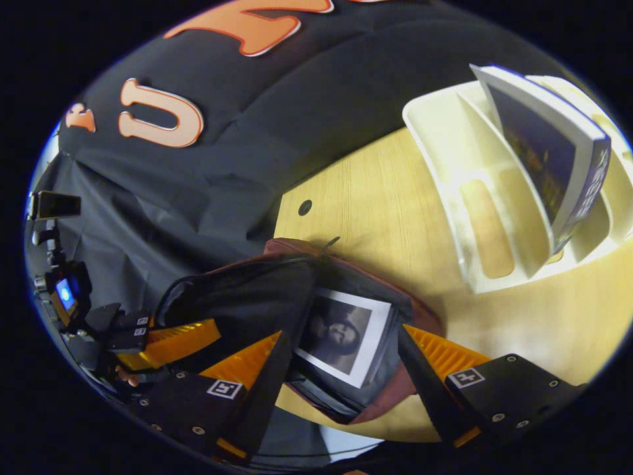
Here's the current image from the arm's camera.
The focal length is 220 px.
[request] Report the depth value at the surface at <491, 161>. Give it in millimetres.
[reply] about 222mm
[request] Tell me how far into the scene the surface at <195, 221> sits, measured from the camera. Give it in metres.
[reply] about 0.634m
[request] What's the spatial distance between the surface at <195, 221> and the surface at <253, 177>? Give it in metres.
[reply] about 0.268m
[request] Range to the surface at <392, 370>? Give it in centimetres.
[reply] about 23.5cm
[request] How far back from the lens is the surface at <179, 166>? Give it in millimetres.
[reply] about 517mm
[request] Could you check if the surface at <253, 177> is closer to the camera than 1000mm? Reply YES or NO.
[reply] YES
